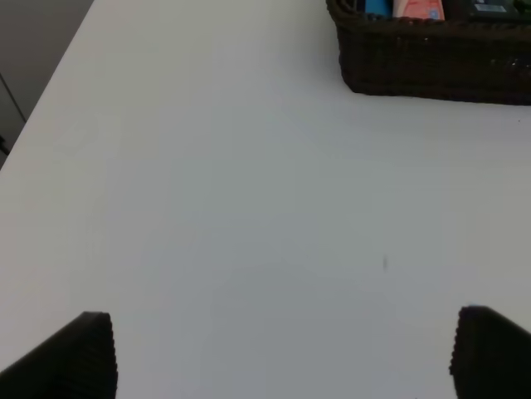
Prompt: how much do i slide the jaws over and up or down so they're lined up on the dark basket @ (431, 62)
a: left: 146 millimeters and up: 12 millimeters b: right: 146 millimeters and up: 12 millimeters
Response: b

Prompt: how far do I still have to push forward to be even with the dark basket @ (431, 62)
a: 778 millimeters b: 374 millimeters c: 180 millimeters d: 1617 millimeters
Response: b

